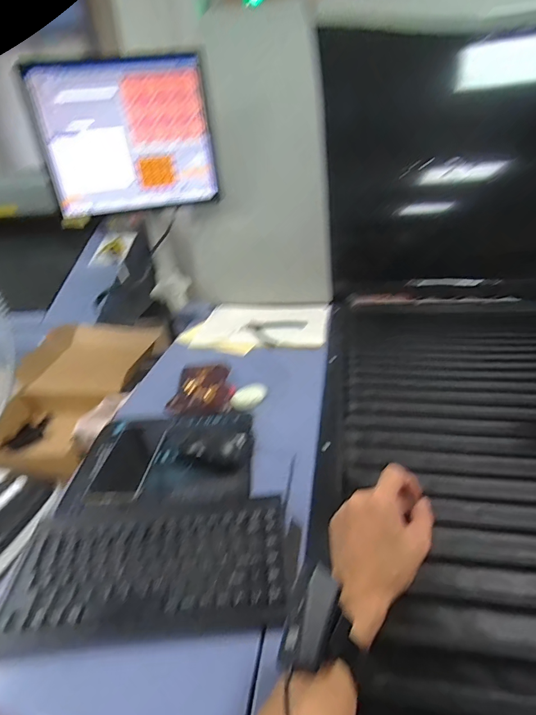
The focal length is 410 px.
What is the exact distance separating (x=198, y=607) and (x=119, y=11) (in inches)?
76.77

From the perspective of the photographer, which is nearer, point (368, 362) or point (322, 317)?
point (368, 362)

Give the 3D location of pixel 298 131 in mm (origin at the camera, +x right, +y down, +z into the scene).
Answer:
(72, -542, 977)

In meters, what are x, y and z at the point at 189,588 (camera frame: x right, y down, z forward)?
(-0.079, 0.232, 0.410)

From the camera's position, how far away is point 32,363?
4.405 feet

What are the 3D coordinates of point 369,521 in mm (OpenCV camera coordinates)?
(91, 146, 364)

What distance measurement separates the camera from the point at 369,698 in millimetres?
329

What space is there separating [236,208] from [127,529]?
83.6cm

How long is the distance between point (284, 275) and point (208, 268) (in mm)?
213

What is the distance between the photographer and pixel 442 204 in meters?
1.40

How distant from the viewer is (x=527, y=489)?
53.1 centimetres

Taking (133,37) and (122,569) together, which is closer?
(122,569)

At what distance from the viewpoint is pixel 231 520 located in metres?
0.47

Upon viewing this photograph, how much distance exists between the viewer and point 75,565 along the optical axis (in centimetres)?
43.8

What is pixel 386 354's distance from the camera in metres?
0.85

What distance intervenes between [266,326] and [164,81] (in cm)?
55.4

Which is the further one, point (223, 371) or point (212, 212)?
point (212, 212)

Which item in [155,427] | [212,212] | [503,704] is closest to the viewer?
[503,704]

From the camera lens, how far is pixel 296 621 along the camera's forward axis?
0.30 meters

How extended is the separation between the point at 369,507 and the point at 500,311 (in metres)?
0.83

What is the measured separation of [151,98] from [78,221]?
307 millimetres

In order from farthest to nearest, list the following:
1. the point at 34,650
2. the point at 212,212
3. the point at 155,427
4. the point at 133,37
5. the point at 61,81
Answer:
the point at 133,37 > the point at 212,212 > the point at 61,81 > the point at 155,427 > the point at 34,650

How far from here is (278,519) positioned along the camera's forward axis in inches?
18.44
